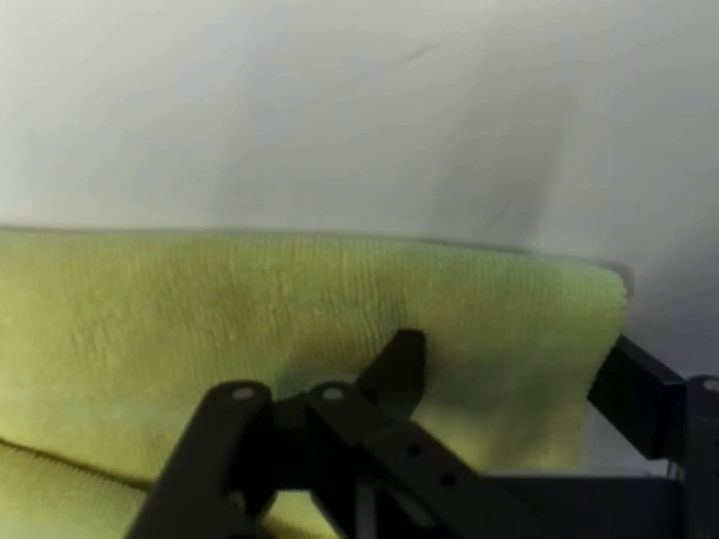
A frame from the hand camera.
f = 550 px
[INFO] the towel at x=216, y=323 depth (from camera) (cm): 16
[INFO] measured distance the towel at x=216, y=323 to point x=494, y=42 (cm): 10
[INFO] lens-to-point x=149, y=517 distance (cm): 9
